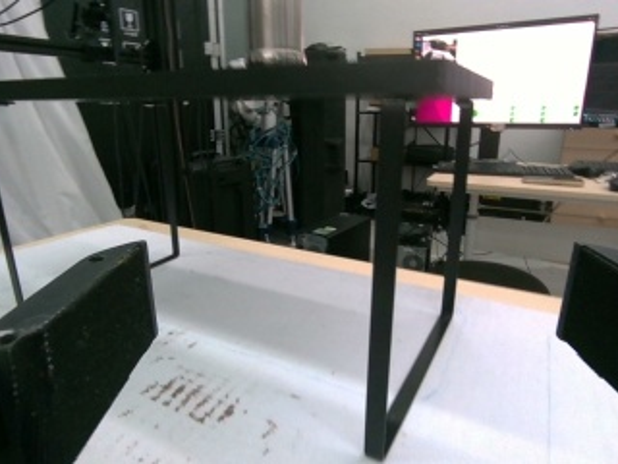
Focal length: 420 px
### quick check: the surface at (x=224, y=263) or the surface at (x=535, y=105) closer to cam?
The surface at (x=224, y=263).

### The surface at (x=196, y=140) from the surface at (x=224, y=263), distance (cm)?
210 cm.

### How far off is the surface at (x=226, y=194) from whoever took this picture (cm)?
220 cm.

### Which has the larger depth value, the surface at (x=89, y=153) or the surface at (x=232, y=219)?
The surface at (x=232, y=219).

### Give me the depth of the surface at (x=196, y=140). I need it in cm.
248 cm.

### how far away is the surface at (x=226, y=51) from the camera in this shot
I need it in cm.
280 cm.

